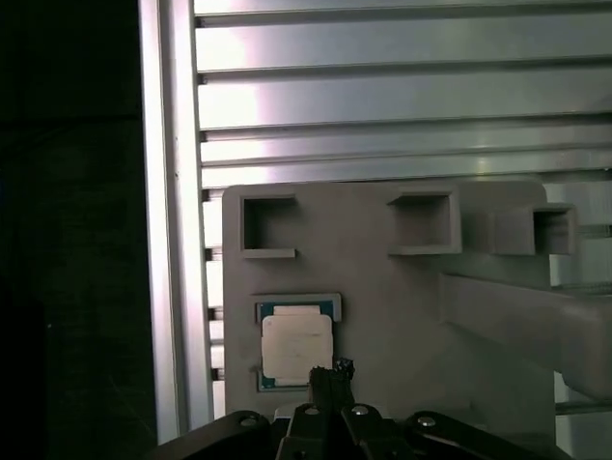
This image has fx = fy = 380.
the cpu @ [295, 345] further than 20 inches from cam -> No
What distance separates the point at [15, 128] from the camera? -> 41.6 inches
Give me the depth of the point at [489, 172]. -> 10.4 inches
